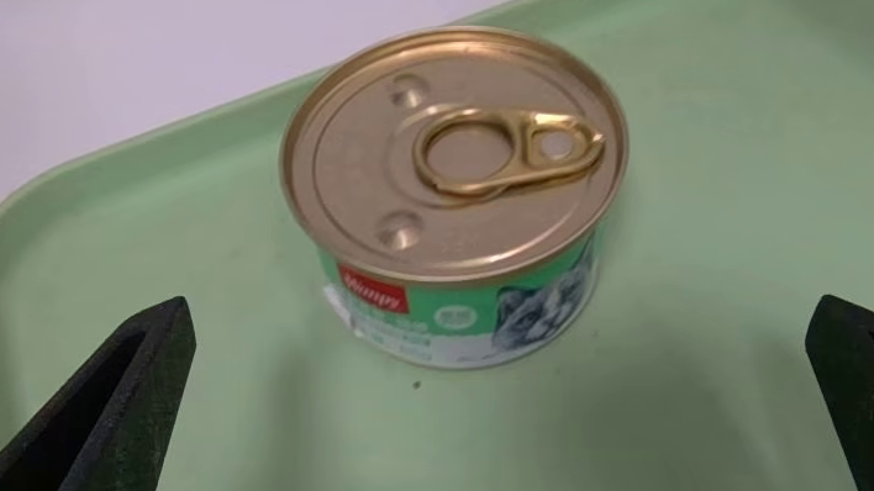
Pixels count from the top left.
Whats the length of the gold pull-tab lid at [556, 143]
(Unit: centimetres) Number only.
3.6
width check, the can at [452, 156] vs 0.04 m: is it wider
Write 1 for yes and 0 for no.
1
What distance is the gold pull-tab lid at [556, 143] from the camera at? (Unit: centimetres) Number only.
15.3
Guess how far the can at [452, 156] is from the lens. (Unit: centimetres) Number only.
15.6
